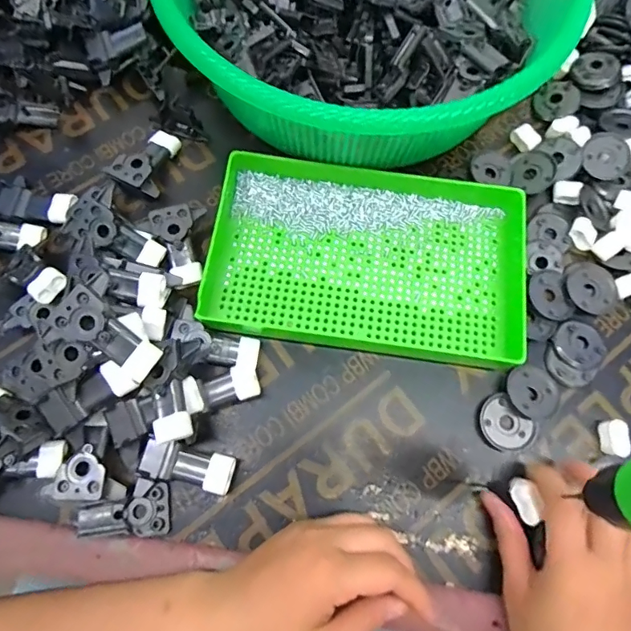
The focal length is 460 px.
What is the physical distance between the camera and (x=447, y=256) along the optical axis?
0.383m

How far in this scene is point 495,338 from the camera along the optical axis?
1.193ft

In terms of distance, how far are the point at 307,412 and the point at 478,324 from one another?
153mm

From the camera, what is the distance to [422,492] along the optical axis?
338 mm

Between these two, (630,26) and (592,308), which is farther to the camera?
(630,26)

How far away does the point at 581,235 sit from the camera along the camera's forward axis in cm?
39.3

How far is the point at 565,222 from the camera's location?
15.67 inches

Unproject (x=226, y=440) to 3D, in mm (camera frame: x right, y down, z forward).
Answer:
(-68, 95, 348)

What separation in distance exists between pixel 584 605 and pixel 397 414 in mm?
157

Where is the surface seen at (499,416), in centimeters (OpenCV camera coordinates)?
(14.3, 7.8, 35.2)

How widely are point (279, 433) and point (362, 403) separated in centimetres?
6.8

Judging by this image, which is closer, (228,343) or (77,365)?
(77,365)

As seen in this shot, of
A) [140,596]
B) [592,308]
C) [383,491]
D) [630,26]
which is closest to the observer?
[140,596]

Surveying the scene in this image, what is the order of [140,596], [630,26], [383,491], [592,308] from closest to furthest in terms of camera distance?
[140,596], [383,491], [592,308], [630,26]

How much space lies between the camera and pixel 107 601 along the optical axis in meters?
0.298

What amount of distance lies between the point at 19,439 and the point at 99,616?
0.127m

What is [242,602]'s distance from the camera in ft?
0.866

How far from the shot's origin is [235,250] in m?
0.382

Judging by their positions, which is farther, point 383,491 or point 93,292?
point 383,491

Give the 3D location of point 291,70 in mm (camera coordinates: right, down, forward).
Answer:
(-20, -197, 365)

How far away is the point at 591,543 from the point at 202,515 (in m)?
0.253

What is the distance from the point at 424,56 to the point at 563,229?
18.8 cm

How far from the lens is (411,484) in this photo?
339 millimetres
